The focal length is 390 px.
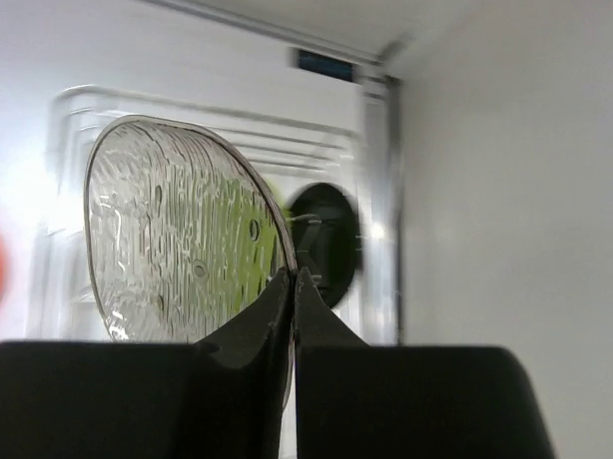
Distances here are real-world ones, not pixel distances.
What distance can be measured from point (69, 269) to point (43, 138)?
0.15m

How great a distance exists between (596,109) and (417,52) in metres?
0.31

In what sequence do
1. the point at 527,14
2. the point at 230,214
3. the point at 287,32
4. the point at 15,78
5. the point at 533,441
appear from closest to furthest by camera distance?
the point at 533,441
the point at 230,214
the point at 15,78
the point at 527,14
the point at 287,32

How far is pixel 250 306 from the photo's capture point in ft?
0.34

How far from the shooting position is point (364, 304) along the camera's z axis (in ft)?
1.76

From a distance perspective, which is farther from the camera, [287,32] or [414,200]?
[414,200]

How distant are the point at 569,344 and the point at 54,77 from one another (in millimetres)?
613

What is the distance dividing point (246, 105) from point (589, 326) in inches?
17.94

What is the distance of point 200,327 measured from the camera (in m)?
0.20

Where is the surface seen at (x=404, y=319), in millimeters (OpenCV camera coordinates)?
(154, 142, 610)

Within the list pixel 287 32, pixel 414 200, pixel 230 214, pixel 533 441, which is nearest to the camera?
pixel 533 441

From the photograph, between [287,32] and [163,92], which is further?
[287,32]

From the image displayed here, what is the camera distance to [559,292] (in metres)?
0.38

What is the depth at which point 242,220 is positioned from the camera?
0.548 ft

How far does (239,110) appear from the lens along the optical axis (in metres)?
0.51

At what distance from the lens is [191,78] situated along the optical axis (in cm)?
49.9

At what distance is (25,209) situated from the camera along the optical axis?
41.3cm

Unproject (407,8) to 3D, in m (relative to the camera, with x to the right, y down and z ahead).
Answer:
(0.139, -0.303, 0.531)

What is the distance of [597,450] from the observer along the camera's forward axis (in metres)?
0.33

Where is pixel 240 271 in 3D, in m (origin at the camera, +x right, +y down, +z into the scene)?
(-0.030, 0.019, 0.175)

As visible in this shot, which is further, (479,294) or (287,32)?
(287,32)

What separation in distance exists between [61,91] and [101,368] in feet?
1.69

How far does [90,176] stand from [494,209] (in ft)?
1.43
